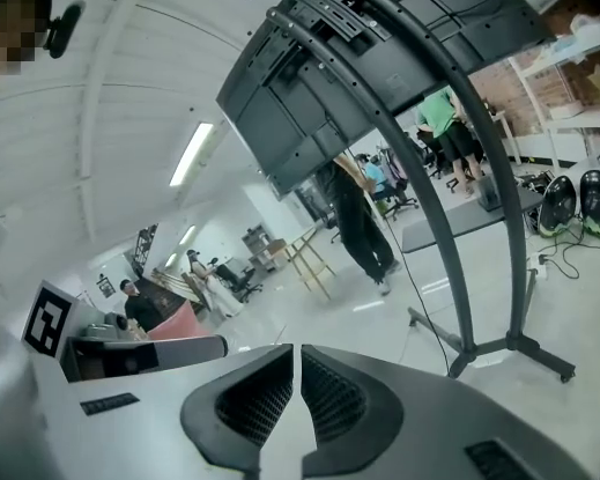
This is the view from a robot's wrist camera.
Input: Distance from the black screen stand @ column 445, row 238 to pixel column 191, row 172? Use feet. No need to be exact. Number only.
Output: 12
